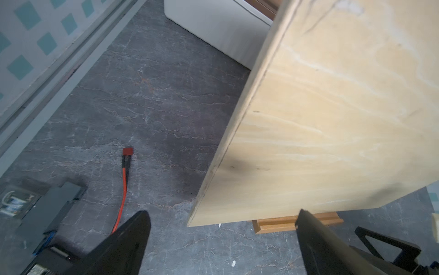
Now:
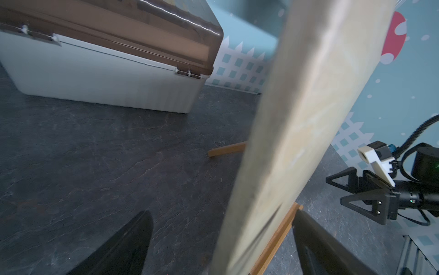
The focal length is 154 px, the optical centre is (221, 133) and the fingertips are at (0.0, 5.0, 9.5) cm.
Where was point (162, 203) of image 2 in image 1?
[214, 131]
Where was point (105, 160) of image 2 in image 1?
[191, 80]
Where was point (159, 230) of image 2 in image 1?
[204, 146]
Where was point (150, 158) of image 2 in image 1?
[220, 96]
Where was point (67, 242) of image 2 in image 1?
[155, 114]
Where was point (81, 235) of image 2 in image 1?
[163, 116]
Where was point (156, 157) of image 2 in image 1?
[224, 98]
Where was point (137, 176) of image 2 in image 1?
[206, 102]
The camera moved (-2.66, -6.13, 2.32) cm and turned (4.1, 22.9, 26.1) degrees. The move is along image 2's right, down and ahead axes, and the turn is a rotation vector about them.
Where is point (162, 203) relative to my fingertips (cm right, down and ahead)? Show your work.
Match in image 1: (214, 131)
Lens distortion: small, but non-square pixels can throw off triangulation
Depth ≈ 26.7 cm
Right of the camera ≈ -10.3 cm
Down from the camera ≈ 11.4 cm
Offset = (right, down, depth) − fingertips = (-10.3, 11.4, 26.7) − (0.0, 5.0, 9.5) = (-10.3, 6.4, 17.2) cm
Is that point where the fingertips would close? no
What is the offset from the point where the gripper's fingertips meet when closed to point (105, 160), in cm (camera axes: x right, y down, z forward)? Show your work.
Match in image 1: (191, 80)
Lens distortion: small, but non-square pixels can throw off triangulation
Depth ≈ 26.3 cm
Right of the camera ≈ -20.0 cm
Down from the camera ≈ 4.3 cm
Offset = (right, down, depth) − fingertips = (-20.0, 4.3, 26.3) − (0.0, 5.0, 9.5) = (-20.0, -0.7, 16.8) cm
Is that point where the fingertips would close? no
